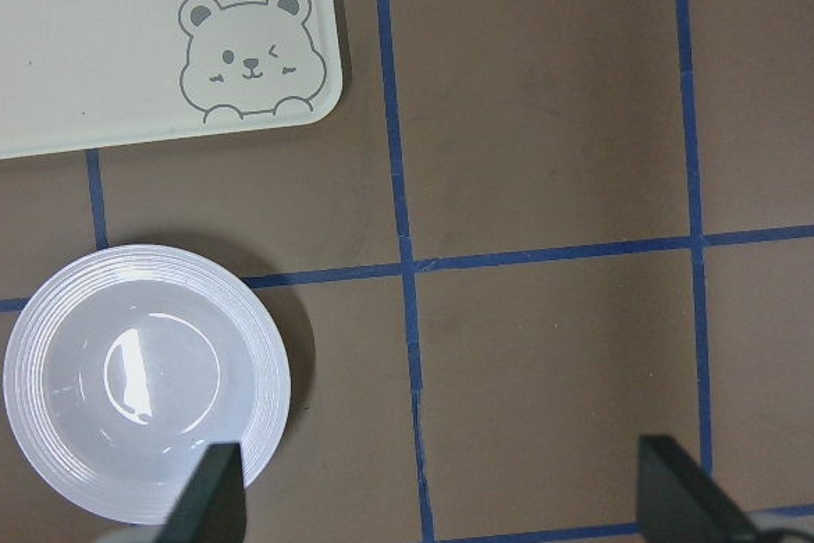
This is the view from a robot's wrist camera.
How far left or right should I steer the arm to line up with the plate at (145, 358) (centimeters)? 21.1 cm left
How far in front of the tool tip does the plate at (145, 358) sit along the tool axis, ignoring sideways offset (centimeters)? 35.9 cm
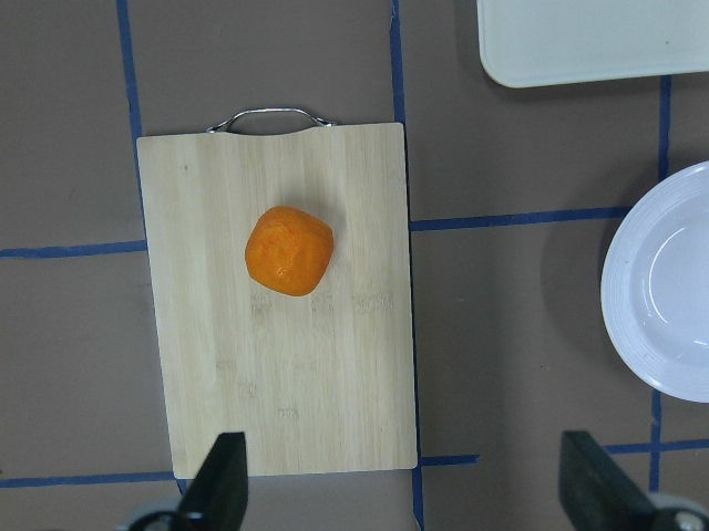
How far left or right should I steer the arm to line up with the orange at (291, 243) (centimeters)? 6.6 cm left
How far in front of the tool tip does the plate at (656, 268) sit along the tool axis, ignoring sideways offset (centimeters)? 32.1 cm
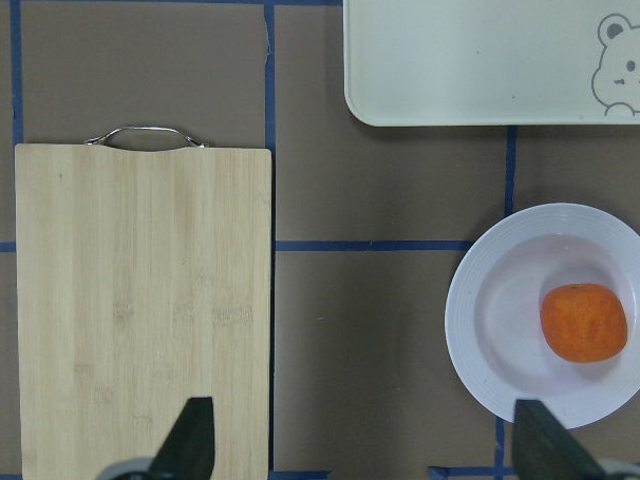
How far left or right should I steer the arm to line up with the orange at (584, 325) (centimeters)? 22.3 cm right
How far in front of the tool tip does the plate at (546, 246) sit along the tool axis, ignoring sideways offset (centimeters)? 32.4 cm
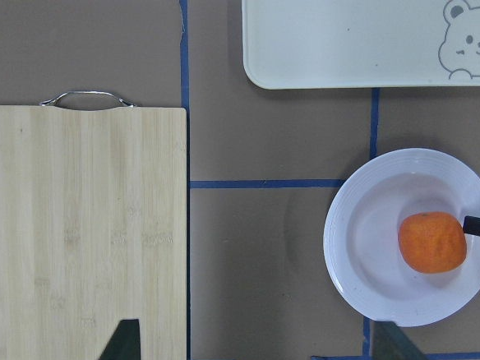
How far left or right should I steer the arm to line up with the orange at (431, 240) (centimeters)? 22.4 cm right
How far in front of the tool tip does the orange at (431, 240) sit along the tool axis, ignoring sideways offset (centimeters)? 27.3 cm
